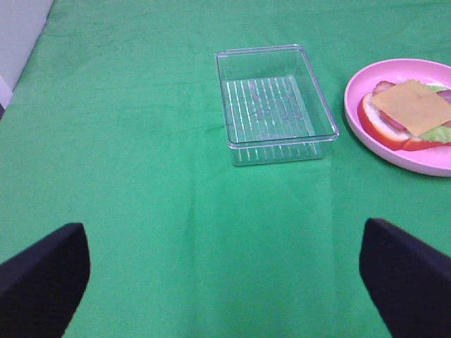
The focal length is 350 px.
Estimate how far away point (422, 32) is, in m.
0.631
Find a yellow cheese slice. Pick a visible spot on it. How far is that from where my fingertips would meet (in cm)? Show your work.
Where the fingertips would meet: at (223, 244), depth: about 12.1 cm
Yellow cheese slice: at (409, 102), depth: about 47.2 cm
Forward = object depth - fingertip depth = 47.2 - 12.1 = 35.1 cm
Right of the fingertips: about 25.0 cm
Down from the fingertips: about -10.1 cm
Straight-line distance = sqrt(forward^2 + right^2 + down^2) = sqrt(35.1^2 + 25.0^2 + (-10.1)^2) = 44.3 cm
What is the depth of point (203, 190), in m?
0.425
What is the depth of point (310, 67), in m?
0.492
